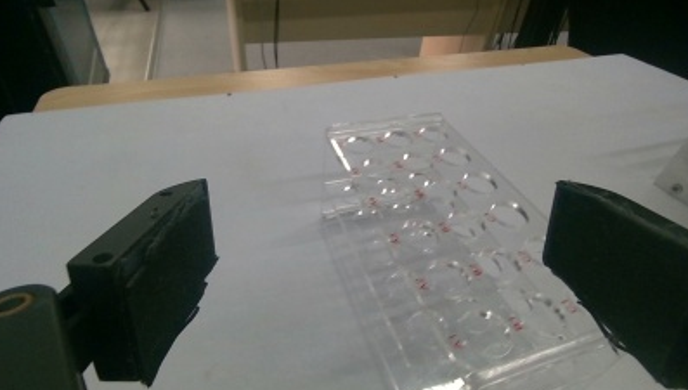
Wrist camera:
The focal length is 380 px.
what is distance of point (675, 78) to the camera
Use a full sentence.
Point (675, 78) lies at roughly 517 mm from the camera.
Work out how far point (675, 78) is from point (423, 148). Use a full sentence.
The vector from point (675, 78) to point (423, 148) has a length of 525 mm.
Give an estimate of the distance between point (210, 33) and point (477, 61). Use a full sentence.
A straight line from point (210, 33) to point (477, 61) would be 2456 mm long.
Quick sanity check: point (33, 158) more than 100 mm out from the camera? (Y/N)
Y
